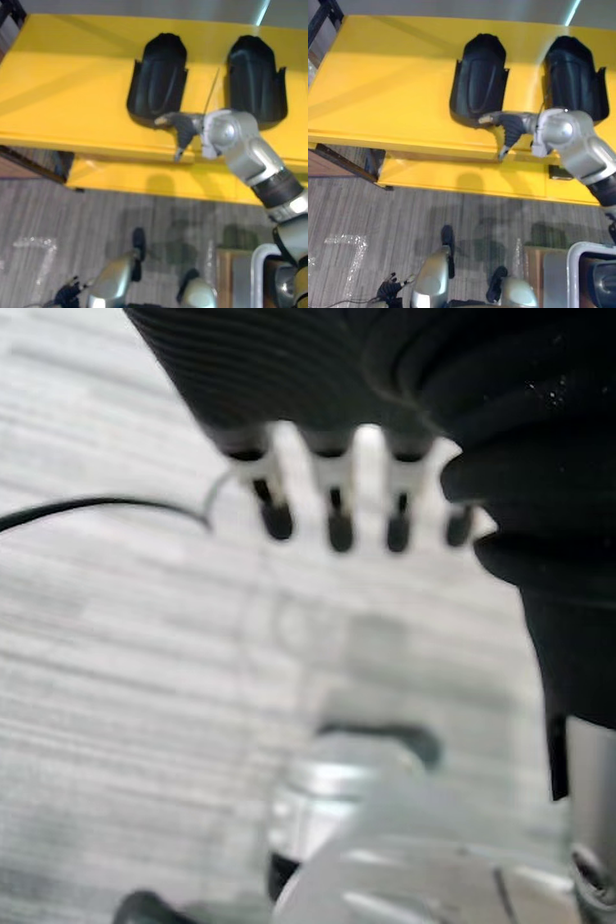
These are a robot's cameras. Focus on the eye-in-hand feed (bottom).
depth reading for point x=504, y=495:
58 millimetres.
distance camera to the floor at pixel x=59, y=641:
561 millimetres.
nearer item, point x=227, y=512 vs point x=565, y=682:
Point x=565, y=682.
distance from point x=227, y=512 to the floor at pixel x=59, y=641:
289 millimetres.
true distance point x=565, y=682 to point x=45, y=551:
661 millimetres.
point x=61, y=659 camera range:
557 millimetres.
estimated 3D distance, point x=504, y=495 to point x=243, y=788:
556 millimetres.
